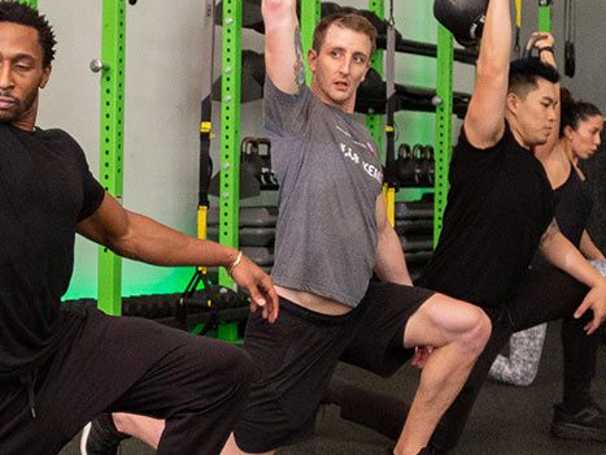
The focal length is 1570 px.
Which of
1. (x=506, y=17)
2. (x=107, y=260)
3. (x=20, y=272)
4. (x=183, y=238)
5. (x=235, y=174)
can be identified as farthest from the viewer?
(x=235, y=174)

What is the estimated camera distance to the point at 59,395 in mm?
2558

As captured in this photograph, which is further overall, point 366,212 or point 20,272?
point 366,212

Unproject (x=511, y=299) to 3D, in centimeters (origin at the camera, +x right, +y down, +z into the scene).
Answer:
(53, 19, 422)

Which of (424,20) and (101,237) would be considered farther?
(424,20)

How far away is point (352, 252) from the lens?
3.45 m

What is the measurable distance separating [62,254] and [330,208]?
0.95 m

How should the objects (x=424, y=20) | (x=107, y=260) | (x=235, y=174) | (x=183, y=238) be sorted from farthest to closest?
(x=424, y=20) > (x=235, y=174) > (x=107, y=260) > (x=183, y=238)

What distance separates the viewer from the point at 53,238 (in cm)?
257

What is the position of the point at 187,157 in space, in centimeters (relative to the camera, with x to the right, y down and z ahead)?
(-49, -29, 669)

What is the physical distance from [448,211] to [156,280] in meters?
2.70

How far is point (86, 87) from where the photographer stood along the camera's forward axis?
601cm

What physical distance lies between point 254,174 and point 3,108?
145 inches

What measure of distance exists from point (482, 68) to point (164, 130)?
3001 mm

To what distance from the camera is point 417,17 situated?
28.8 feet

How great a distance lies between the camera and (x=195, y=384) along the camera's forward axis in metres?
2.68

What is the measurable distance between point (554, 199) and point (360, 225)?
3.57 feet

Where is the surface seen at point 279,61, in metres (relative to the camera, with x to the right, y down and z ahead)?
(-0.05, -0.35, 3.33)

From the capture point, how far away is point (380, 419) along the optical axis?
4024 mm

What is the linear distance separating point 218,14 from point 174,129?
44.6 inches

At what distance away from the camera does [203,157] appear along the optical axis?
5.49 meters

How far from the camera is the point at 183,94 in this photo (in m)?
6.65

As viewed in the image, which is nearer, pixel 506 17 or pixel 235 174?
pixel 506 17
